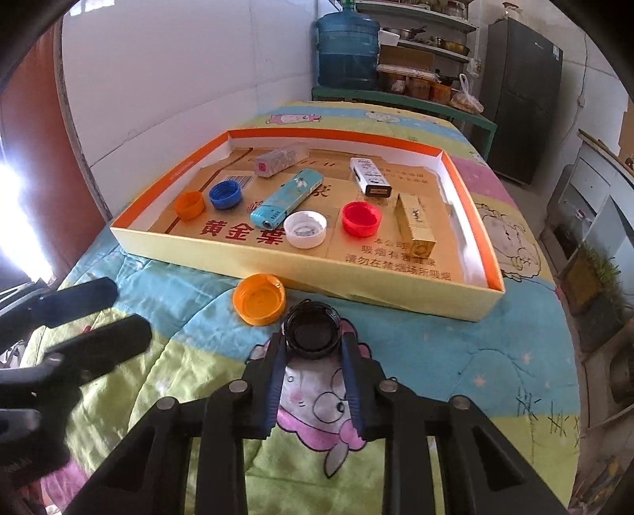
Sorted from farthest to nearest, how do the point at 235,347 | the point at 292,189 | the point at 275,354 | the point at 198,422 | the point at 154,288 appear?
the point at 292,189
the point at 154,288
the point at 235,347
the point at 275,354
the point at 198,422

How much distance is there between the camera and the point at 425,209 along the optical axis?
0.20 m

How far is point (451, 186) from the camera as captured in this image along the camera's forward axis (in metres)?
0.21

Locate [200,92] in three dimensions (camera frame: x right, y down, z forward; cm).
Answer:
(-19.9, -32.0, 29.6)

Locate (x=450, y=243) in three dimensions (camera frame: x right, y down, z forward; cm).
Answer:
(11.2, -2.7, 17.9)

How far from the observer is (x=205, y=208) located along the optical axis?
0.690 feet

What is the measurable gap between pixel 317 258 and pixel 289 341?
4.5 cm

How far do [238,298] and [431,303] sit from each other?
0.11 metres

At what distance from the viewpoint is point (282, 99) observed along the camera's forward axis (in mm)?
590

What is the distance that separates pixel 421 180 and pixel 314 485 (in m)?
0.29

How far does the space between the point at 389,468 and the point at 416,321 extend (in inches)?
3.97

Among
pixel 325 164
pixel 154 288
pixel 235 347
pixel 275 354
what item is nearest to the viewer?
pixel 275 354

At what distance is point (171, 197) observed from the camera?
0.22m

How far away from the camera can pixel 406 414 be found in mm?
63

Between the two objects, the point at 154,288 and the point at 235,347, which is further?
the point at 154,288

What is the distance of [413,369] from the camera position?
0.388ft

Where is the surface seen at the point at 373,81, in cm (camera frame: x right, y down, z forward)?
(24.6, -83.3, 76.2)

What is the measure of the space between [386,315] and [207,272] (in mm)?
125

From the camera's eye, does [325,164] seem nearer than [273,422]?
No

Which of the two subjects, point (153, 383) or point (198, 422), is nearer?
point (198, 422)

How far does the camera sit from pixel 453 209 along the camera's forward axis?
0.20 metres

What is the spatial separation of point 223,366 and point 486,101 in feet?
7.58

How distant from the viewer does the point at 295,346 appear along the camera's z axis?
120 mm
